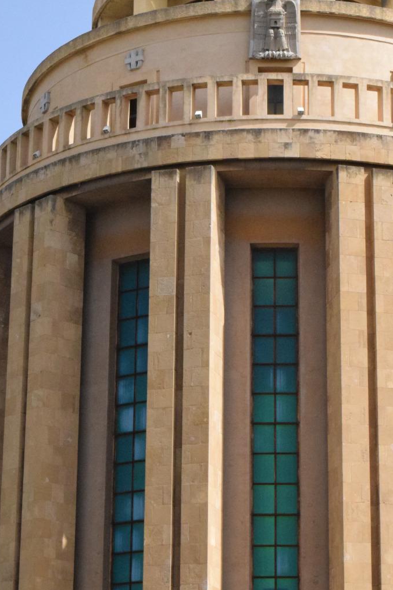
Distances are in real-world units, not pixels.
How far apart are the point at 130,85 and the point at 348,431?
917 cm

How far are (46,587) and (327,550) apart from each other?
5.27m

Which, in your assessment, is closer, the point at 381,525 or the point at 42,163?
the point at 381,525

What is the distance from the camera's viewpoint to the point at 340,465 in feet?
83.6

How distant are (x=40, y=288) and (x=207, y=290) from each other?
12.7 ft

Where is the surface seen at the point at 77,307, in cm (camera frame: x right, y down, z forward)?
(-240, 25, 2879)

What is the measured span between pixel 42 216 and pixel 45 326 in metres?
2.38

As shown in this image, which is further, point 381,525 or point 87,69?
point 87,69

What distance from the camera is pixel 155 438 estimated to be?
85.3 ft

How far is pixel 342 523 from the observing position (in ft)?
82.5

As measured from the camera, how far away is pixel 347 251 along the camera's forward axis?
2672 cm

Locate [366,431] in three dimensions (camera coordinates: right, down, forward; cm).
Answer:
(309, 248, 2580)

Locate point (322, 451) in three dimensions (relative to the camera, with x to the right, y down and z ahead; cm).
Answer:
(237, 296, 2683)

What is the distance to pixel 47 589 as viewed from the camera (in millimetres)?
26708

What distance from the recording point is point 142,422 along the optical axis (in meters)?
28.0

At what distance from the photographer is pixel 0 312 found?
32.1 metres

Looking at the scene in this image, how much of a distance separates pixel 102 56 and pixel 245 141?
207 inches

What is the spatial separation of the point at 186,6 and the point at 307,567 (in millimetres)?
11678

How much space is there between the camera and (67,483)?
2770cm

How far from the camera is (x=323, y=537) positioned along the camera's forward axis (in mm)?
26330
